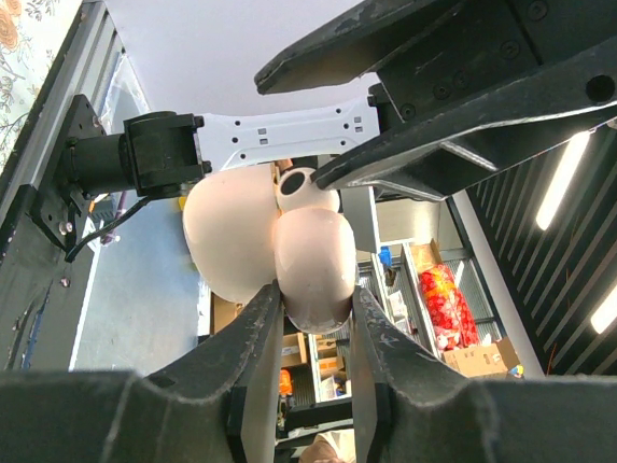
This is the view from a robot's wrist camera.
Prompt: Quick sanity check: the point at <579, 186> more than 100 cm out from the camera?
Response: Yes

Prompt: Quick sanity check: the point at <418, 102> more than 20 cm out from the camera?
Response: No

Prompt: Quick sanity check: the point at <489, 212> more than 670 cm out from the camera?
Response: No

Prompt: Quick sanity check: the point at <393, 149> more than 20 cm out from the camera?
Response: No

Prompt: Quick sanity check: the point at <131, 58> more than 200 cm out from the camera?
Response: No

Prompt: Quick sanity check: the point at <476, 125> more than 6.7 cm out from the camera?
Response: Yes

